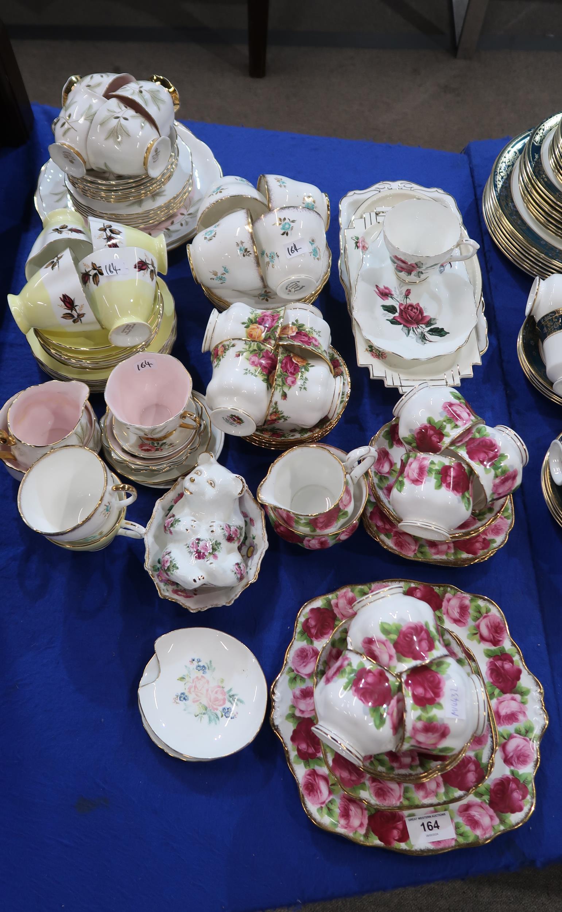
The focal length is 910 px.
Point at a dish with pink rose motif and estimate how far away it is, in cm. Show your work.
Pixel: (504, 698)
Edge pixels: (274, 687), (537, 758)
Size in pixels = √((537 - 274)² + (758 - 687)²) = 272 px
True size ≈ 23.9 cm
Distance from the camera = focal length × true size / size in pixels = 910 × 23.9 / 272 = 80.0 cm
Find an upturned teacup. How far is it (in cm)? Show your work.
Pixel: (359, 708)
Edge pixels: (342, 652), (372, 754)
Size in pixels = √((372 - 342)² + (754 - 652)²) = 106 px
True size ≈ 8.2 cm
Distance from the camera = focal length × true size / size in pixels = 910 × 8.2 / 106 = 70.4 cm
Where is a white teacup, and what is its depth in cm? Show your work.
Pixel: (71, 495)
Edge pixels: (17, 493), (135, 498)
Size in pixels = √((135 - 17)² + (498 - 493)²) = 118 px
True size ≈ 10.9 cm
Distance from the camera = focal length × true size / size in pixels = 910 × 10.9 / 118 = 84.1 cm
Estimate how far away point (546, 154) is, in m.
0.951
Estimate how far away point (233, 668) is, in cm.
82.9
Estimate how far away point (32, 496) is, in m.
0.832
